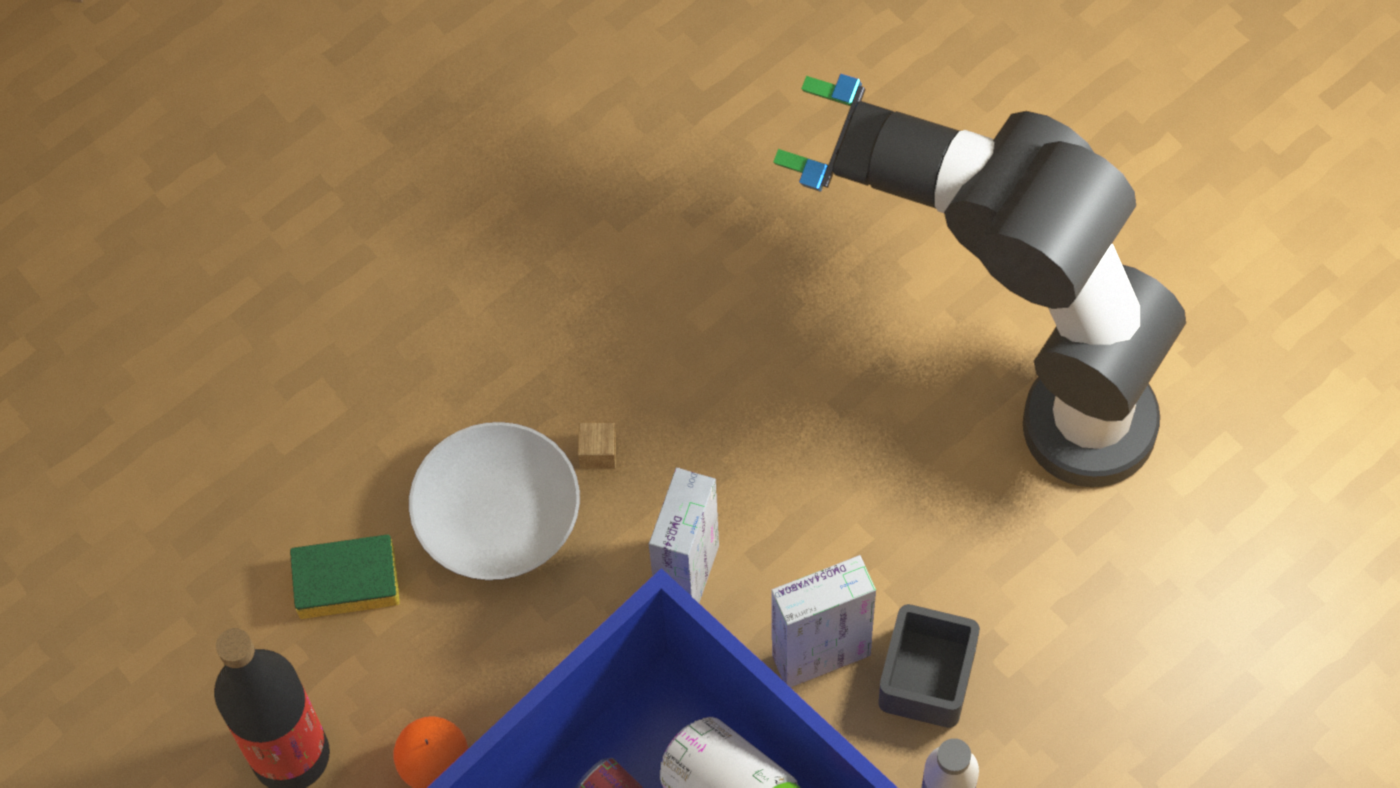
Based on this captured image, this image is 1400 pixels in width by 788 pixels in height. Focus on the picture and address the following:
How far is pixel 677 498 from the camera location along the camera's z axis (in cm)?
254.8

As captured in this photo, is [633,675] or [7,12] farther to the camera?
[7,12]

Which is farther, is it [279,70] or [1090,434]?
[279,70]

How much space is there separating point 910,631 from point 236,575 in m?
0.66

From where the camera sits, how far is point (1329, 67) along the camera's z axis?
114.95 inches

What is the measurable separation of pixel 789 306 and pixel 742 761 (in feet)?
1.79

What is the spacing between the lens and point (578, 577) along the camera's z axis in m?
2.69

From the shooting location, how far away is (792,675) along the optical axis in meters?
2.61

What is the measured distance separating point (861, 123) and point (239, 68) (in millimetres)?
766

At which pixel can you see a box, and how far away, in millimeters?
[822,621], 2512 millimeters

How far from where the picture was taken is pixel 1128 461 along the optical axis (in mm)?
2694

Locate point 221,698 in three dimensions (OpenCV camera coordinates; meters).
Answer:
(-0.422, 0.269, 2.437)

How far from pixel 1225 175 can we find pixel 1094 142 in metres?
0.14

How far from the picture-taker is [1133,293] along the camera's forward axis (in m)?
2.52

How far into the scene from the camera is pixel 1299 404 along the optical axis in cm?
275.4

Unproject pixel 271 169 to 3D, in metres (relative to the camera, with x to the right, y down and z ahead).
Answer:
(-0.450, -0.236, 2.901)

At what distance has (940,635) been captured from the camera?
8.686ft

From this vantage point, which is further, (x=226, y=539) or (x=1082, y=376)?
(x=226, y=539)
